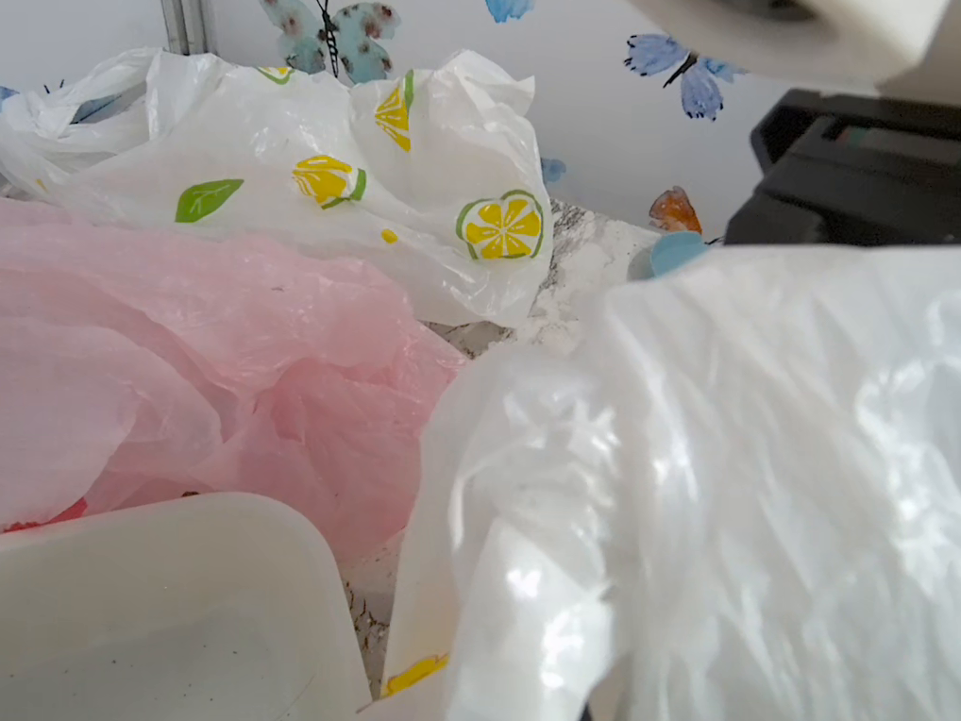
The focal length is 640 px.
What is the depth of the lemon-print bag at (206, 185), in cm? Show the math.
Real size ≈ 36.4 cm
Endpoints: (16, 184), (543, 189)
Size in the image = √((543 − 16)² + (189 − 184)²) = 527 px
Distance from the camera = focal length × real size ÷ size in the image = 640 × 36.4 ÷ 527 = 44.2 cm
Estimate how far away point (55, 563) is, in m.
0.263
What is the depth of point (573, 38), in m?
0.623
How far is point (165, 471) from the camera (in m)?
0.269
